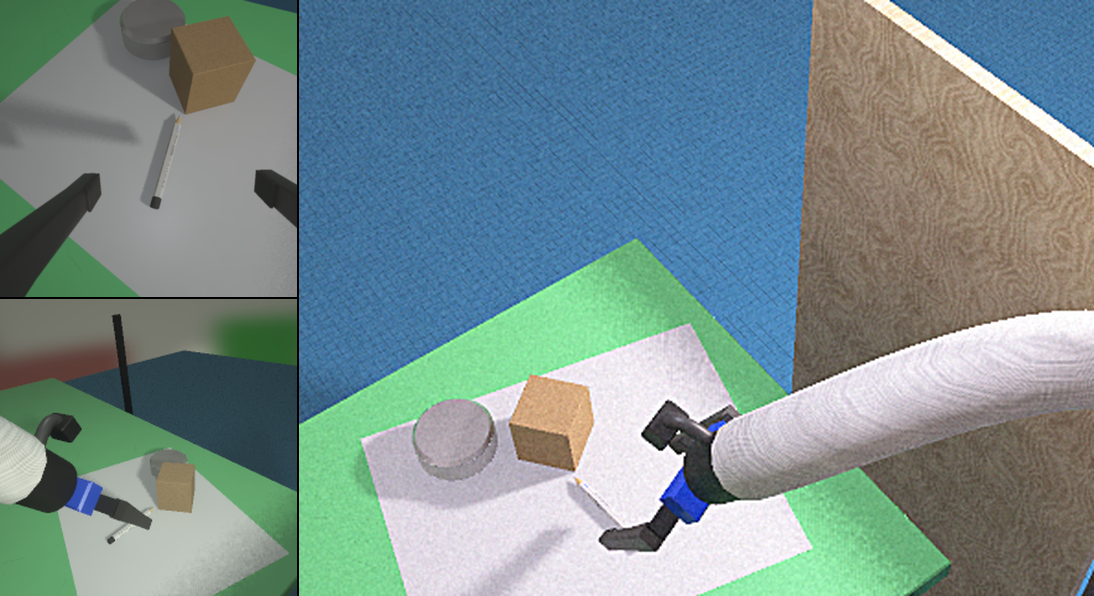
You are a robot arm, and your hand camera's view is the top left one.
(1) Taking depth into account, what's the distance between the pencil at x=166, y=165 and the box at x=208, y=63, in cm?
Solution: 10.7cm.
(2) How far into the scene is the spot at pixel x=289, y=72, counting from the camera, in cm?
Solution: 27.6cm.
(3) Work out whether the box at x=208, y=63 or the can at x=150, y=27 is the more distant one.
Solution: The can.
(4) Distance from camera to the spot at pixel x=121, y=39: does it exceed 61cm? Reply YES or NO.
Solution: NO.
(5) I'd like the distance from the camera to the pencil at x=166, y=165. Use cm.
Solution: 22.6cm.
